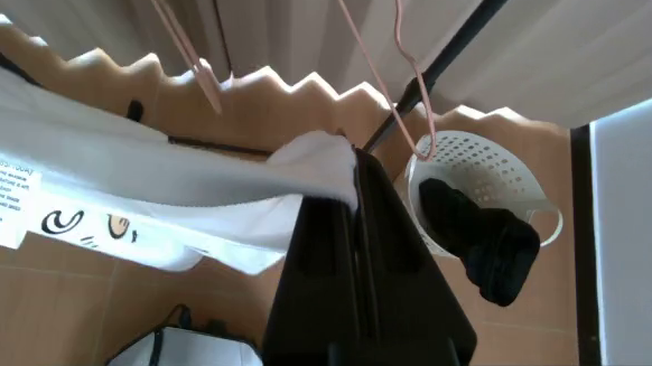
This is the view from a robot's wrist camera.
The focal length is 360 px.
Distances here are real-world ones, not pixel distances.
How much is the distance from pixel (319, 90) to pixel (28, 306)? Tell me briefly. Answer: ~1.23 m
Need depth of pixel (257, 300) from the camera. Tell me briefly. Answer: Around 1.22 m.
I need to know if pixel (222, 22) is closer than 0.42 m to the camera. Answer: No
Is pixel (269, 122) nearer to the point the photo was taken from than pixel (213, 47)? Answer: No
Estimate the distance from the camera to pixel (28, 306). Tell me briefly. Answer: The depth is 1.13 m.
